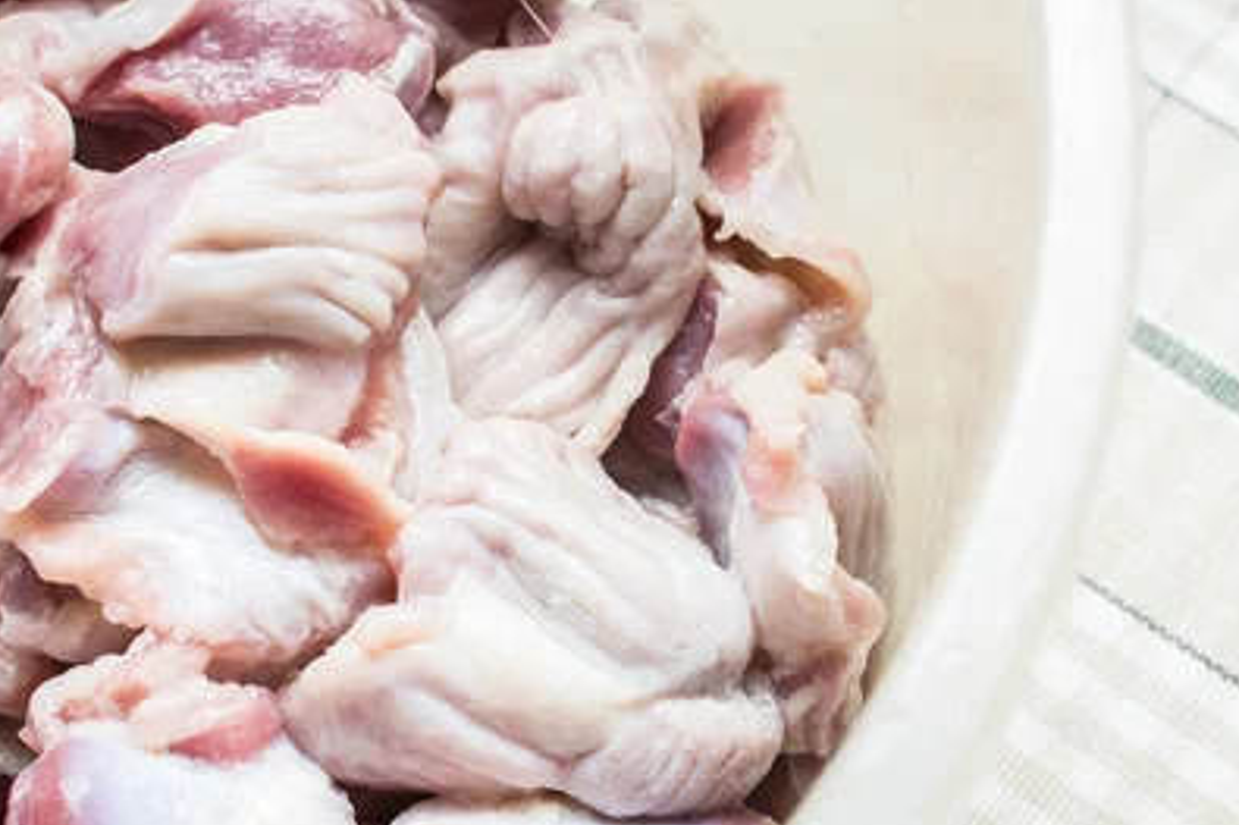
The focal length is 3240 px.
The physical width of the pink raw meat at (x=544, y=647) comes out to 4.6 centimeters.
